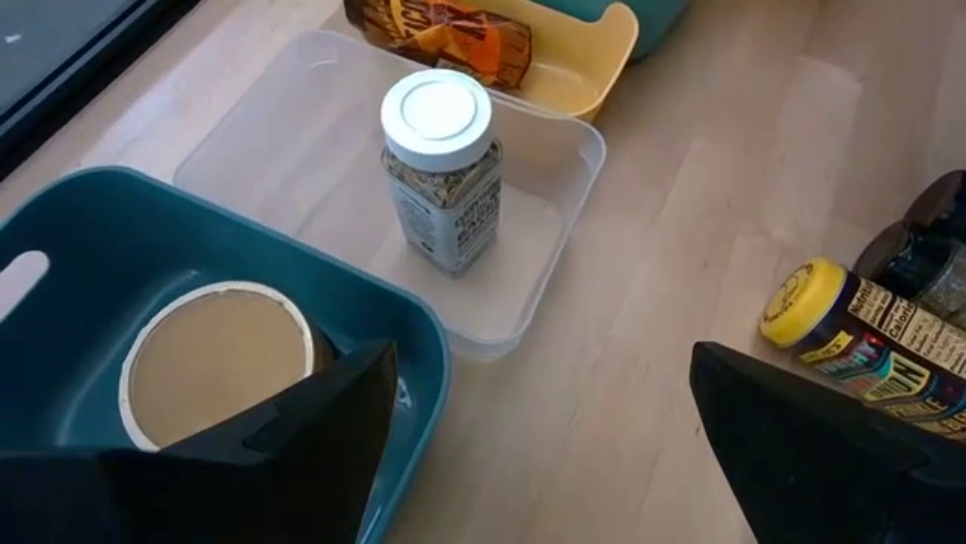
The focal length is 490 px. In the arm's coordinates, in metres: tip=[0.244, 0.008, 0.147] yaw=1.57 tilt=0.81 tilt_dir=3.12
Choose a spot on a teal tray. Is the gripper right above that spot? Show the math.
Teal tray: pixel (61, 227)
Going straight down, the gripper lands at: (501, 452)
Error right in the picture ≈ -0.207 m
Error up in the picture ≈ 0.090 m
Picture right, in the arm's axes = (cos(yaw), sin(yaw)) = (cos(1.57), sin(1.57)) = (0.001, 1.000)
Picture up, in the arm's axes = (-sin(yaw), cos(yaw)) = (-1.000, 0.001)
Move = error right × picture right + error up × picture up = -0.207 × (0.001, 1.000) + 0.090 × (-1.000, 0.001) = (-0.090, -0.207) m
Target = tip + move = (0.244, 0.008) + (-0.090, -0.207) = (0.154, -0.199) m
Distance to move = √((-0.090)² + (-0.207)²) = 0.226 m
Lined up (within 0.02 m)? 0.226 ≥ 0.02, so no
